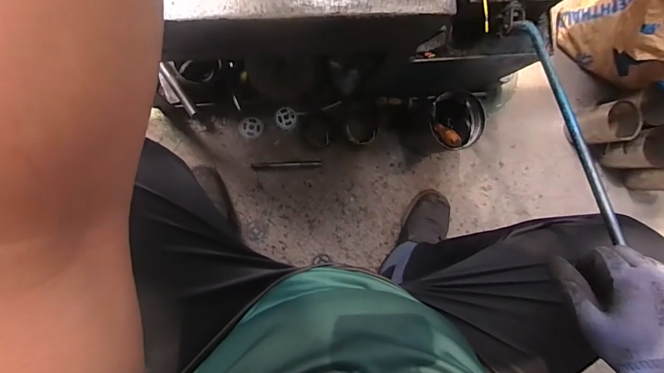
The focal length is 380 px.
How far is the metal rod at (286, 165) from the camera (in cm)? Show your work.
Opposite edges: (251, 166), (322, 163)
Real span ≈ 16.2 cm
Apparent span = sqrt((322 - 251)^2 + (166 - 163)^2) = 71 px
Depth = focal length * real span / apparent span = 380 * 16.2 / 71 = 86.7 cm
